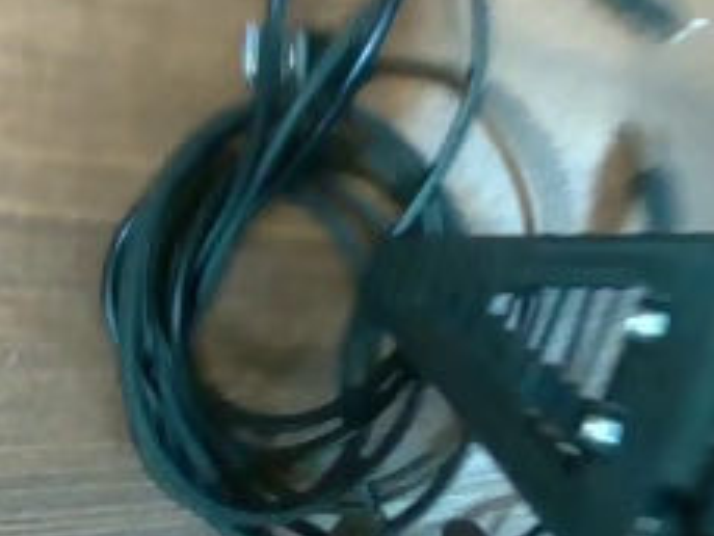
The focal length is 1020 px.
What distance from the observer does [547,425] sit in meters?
0.191

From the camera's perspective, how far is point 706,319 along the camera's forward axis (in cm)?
16.8

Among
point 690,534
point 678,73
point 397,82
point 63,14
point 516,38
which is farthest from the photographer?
point 678,73

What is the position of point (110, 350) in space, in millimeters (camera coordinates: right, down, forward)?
(-50, 17, 212)

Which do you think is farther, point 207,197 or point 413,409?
point 413,409

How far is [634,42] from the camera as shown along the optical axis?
0.291 m

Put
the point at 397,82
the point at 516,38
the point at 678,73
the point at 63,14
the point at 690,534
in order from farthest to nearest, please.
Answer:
the point at 678,73, the point at 516,38, the point at 397,82, the point at 63,14, the point at 690,534

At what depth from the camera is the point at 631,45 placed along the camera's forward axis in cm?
29.0

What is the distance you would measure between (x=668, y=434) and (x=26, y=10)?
0.141m

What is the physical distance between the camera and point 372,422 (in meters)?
0.241

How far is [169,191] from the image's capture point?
207 millimetres

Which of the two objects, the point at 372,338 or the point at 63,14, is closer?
the point at 63,14

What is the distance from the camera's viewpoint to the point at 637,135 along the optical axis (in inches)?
11.67

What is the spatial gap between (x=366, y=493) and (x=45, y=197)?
0.103m

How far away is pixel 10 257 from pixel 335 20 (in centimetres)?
8.9

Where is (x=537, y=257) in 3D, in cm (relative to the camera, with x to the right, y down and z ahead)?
(3.6, -0.2, 19.6)

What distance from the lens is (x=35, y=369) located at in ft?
0.668

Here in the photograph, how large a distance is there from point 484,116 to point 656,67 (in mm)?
71

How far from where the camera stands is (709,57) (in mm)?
312

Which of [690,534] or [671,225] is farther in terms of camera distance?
[671,225]

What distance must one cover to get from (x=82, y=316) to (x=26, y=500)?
3.7 cm

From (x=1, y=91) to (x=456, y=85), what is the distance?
0.112m

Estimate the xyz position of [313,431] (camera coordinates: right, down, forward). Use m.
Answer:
(-0.010, 0.038, 0.239)
